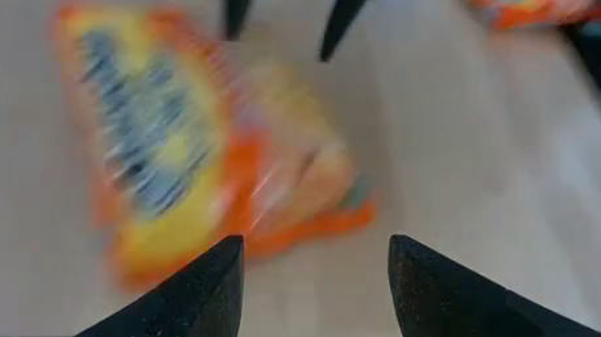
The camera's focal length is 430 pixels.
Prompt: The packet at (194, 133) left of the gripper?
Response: yes

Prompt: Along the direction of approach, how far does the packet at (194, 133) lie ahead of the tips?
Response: approximately 0.079 meters

